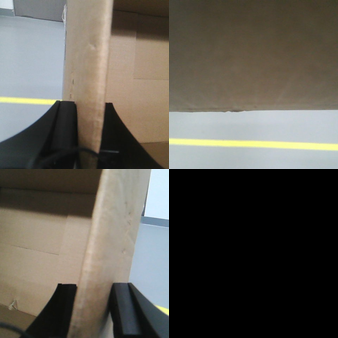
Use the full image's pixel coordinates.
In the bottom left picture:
Query: please estimate depth for the surface at x=11, y=239
Use a full sentence.
Result: The distance from the camera to the surface at x=11, y=239 is 40.9 cm.
Query: Camera-to-surface at x=8, y=311 range? Use a full sentence.
Result: Measured from the camera, the surface at x=8, y=311 is 38.6 cm away.
Query: Which is closer to where the photo was taken from, the surface at x=125, y=262 or the surface at x=6, y=221? Use a full sentence.
Result: Weighing the surface at x=125, y=262 against the surface at x=6, y=221 for camera distance, the nearer is the surface at x=125, y=262.
Query: Between the surface at x=24, y=189 and the surface at x=137, y=242, which is nearer the lens? Use a full sentence.
Result: In the comparison between the surface at x=137, y=242 and the surface at x=24, y=189, the closer to the camera is the surface at x=24, y=189.
Query: what's the real distance the surface at x=11, y=239 to the surface at x=6, y=221
Use a full sentence.
Result: Measured in 3D, the distance from the surface at x=11, y=239 to the surface at x=6, y=221 is 4.7 cm.
Query: From the camera, how far is the surface at x=50, y=316? Use a full sentence.
Result: The camera sees the surface at x=50, y=316 at a depth of 8.7 cm.
